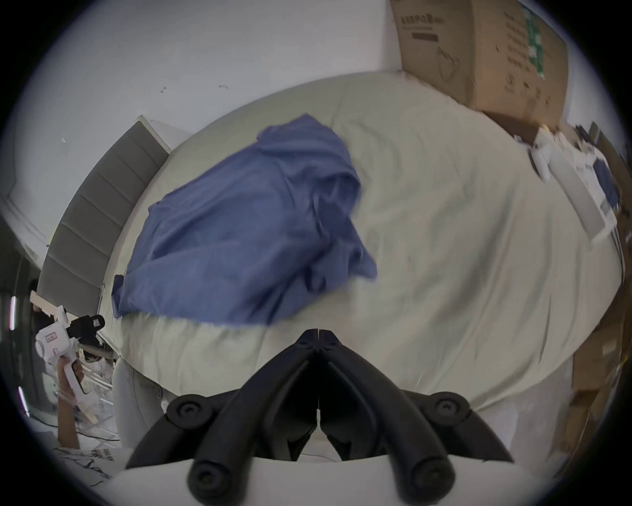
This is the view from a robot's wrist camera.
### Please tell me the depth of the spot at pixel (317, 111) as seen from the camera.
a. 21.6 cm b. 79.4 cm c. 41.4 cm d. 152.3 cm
c

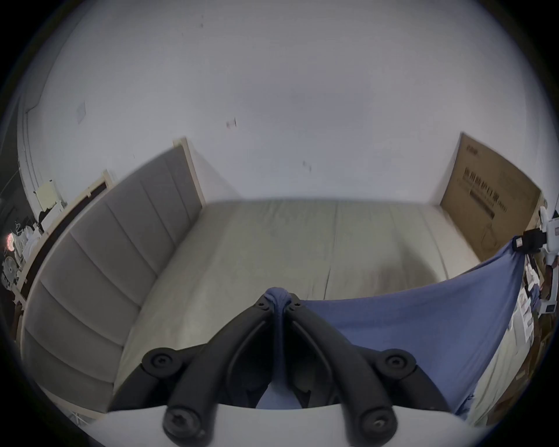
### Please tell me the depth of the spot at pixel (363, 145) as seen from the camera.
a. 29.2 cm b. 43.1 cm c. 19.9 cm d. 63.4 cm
d

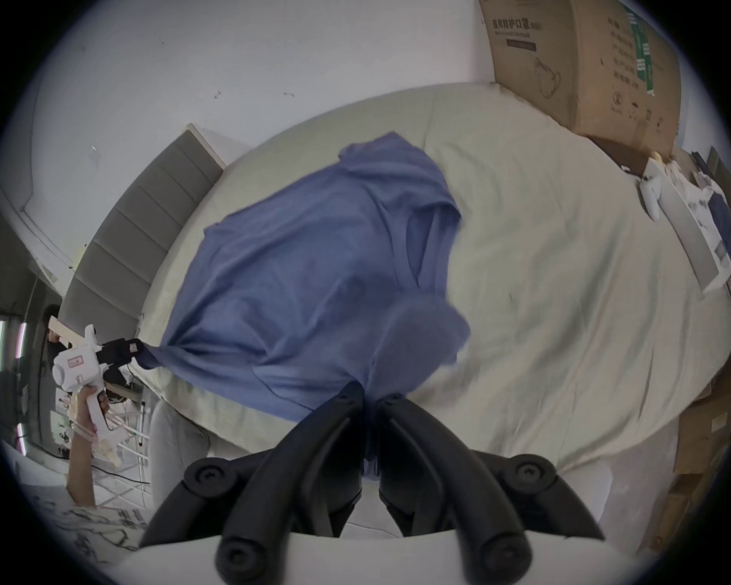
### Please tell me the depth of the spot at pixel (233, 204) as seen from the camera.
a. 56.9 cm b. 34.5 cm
a

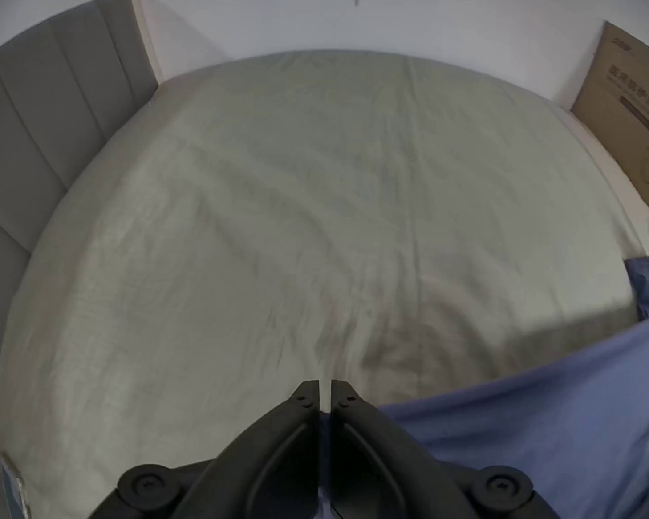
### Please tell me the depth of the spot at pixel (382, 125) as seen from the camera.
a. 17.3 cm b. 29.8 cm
b

